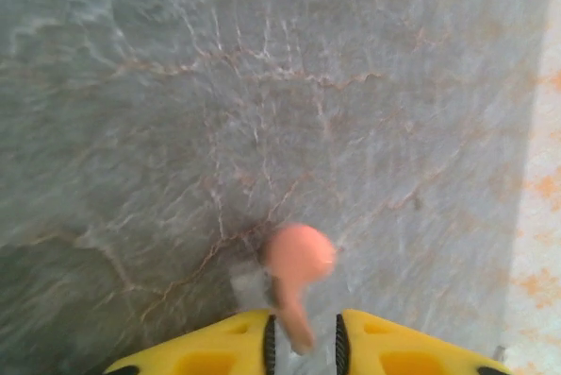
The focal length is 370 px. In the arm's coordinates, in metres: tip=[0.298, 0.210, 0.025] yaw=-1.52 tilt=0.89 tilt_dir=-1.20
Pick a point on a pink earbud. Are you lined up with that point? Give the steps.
Pink earbud: at (299, 256)
Where the gripper would land if lowered vertically: (284, 315)
Error right in the image ~ 0.005 m
Error up in the image ~ 0.016 m
Image right, in the arm's axes = (cos(yaw), sin(yaw)) = (cos(-1.52), sin(-1.52)) = (0.051, -0.999)
Image up, in the arm's axes = (-sin(yaw), cos(yaw)) = (0.999, 0.051)
Move = error right * image right + error up * image up = 0.005 * (0.051, -0.999) + 0.016 * (0.999, 0.051) = (0.016, -0.004) m
Target = tip + move = (0.298, 0.210) + (0.016, -0.004) = (0.314, 0.206) m
Distance to move = sqrt(0.016**2 + (-0.004)**2) = 0.016 m
Lined up (within 0.02 m)? 0.016 < 0.02, so yes
